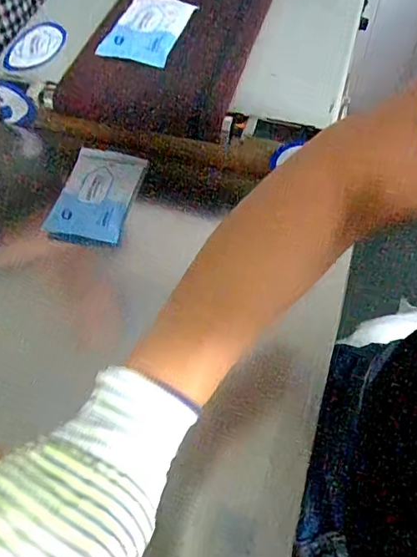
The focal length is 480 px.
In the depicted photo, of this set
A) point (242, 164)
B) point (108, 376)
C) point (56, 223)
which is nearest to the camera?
point (108, 376)

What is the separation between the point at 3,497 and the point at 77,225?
1.256 ft

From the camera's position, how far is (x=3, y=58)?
25.06 inches

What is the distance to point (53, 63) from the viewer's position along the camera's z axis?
0.636 metres

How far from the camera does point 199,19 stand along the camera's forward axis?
27.36 inches

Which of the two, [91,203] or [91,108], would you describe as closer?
[91,203]

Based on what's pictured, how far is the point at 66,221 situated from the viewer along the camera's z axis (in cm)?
54.9

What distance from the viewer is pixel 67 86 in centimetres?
62.3

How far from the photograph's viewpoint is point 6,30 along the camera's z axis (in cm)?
79.5

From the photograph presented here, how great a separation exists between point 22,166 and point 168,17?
1.435 feet

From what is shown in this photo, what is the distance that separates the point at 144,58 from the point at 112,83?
0.054 m

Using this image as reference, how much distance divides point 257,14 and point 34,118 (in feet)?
1.575

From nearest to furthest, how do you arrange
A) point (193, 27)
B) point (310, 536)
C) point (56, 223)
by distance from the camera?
point (310, 536), point (56, 223), point (193, 27)

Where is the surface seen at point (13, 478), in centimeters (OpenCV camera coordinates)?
(-8.6, 8.8, 20.7)

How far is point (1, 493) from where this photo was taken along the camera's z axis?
202 mm

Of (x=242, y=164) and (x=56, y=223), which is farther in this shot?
(x=242, y=164)

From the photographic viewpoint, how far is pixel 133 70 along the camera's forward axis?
0.606 metres

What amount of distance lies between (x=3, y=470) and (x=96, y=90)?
1.748 ft

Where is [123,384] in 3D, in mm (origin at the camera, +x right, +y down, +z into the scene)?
(-47, 58, 258)

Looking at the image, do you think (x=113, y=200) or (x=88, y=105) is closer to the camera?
(x=113, y=200)

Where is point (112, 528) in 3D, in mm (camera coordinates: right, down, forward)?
(-46, 119, 226)

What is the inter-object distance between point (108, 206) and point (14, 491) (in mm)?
405

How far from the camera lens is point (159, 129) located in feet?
2.083
